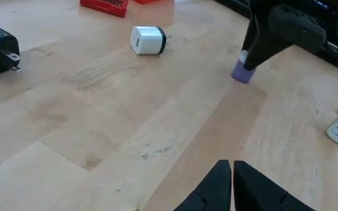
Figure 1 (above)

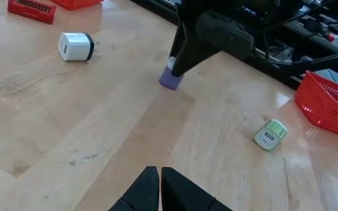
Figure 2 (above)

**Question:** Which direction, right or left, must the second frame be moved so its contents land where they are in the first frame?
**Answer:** Right

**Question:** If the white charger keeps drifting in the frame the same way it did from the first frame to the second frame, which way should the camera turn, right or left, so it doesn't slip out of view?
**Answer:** Left

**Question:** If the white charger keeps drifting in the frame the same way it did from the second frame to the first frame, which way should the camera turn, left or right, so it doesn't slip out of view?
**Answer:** Right

